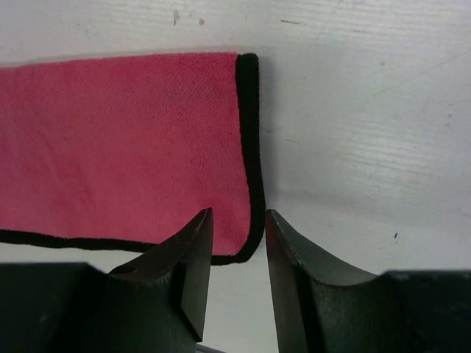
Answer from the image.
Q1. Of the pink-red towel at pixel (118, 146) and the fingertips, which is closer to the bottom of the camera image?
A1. the fingertips

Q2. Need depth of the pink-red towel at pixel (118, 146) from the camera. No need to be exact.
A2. 19 centimetres

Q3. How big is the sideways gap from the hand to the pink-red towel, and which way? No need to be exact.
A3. 8 centimetres to the left

